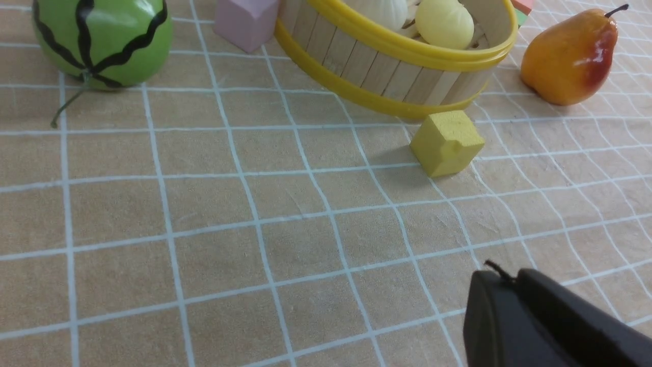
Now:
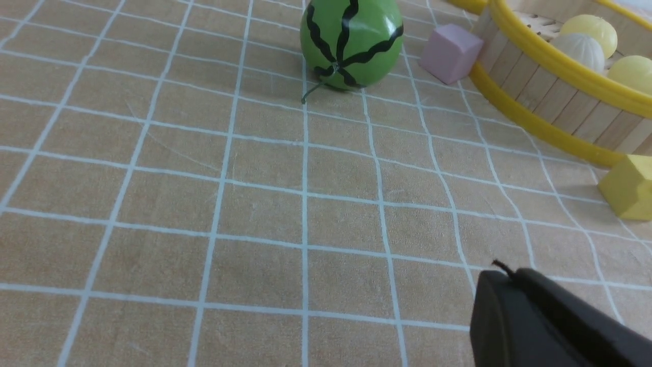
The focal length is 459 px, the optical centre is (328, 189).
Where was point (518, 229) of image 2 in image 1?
[327, 224]
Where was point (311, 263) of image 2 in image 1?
[83, 343]
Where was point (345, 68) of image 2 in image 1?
[101, 73]
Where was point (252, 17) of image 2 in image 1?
out of view
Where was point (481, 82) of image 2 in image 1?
[286, 45]
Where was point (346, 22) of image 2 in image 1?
[85, 17]
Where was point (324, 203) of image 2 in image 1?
[96, 256]
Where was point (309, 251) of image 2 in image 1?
[80, 327]
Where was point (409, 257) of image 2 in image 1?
[206, 296]
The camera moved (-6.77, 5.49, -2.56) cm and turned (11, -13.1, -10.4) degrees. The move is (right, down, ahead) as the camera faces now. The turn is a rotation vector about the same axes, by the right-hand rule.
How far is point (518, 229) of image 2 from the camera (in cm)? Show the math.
In image 1: (327, 224)
Lens distortion: small
With the camera's turn undone = (327, 224) rotated by (-11, 13.1, 10.4) degrees = (420, 326)
Disparity in x = 420 − 518 = -98 px
Pixels from centre = 420 − 328 = 92 px
Depth = (focal length × move right − pixels from centre × move ahead) / disparity = (459 × (-6.77) − 92 × (-2.56)) / (-98) = (-3107.43 − (-235.52)) / (-98) = -2871.91 / (-98) = 29.3 cm
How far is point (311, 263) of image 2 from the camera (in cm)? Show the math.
In image 1: (83, 343)
Lens distortion: small
With the camera's turn undone = (83, 343) rotated by (-11, 13.1, 10.4) degrees = (162, 389)
Disparity in x = 162 − 311 = -149 px
Pixels from centre = 162 − 328 = -166 px
Depth = (focal length × move right − pixels from centre × move ahead) / disparity = (459 × (-6.77) − (-166) × (-2.56)) / (-149) = (-3107.43 − 424.96) / (-149) = -3532.39 / (-149) = 23.7 cm
